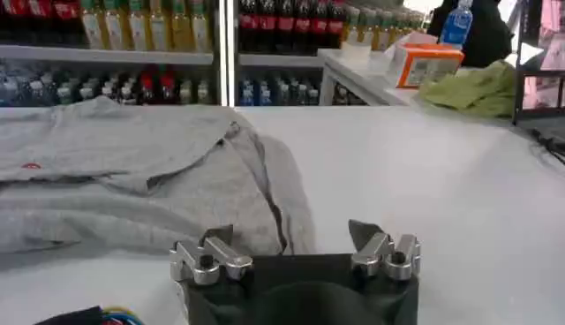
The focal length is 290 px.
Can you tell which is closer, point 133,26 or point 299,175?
point 299,175

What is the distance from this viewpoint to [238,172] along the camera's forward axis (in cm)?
32.1

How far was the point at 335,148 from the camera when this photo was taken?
1.287 ft

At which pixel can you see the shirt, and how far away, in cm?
(133, 169), 30.7 cm

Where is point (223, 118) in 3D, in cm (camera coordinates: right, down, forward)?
(-9.3, -7.4, 43.9)

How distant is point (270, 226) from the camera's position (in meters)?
0.254

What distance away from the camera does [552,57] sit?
20.78 inches

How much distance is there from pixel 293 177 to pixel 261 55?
951 mm

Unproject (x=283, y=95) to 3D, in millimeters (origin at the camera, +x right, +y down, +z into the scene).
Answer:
(-9, -310, 1260)

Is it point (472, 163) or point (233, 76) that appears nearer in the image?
point (472, 163)

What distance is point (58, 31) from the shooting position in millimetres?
1003

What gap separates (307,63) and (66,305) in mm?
1197

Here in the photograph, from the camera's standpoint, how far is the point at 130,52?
104.3 centimetres

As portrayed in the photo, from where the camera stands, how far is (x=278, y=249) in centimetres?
23.3

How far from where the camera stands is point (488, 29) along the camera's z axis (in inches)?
38.62

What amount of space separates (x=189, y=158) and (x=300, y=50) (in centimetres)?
101.9

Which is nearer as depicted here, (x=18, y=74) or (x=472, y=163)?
(x=472, y=163)

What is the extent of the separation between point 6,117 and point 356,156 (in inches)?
17.90
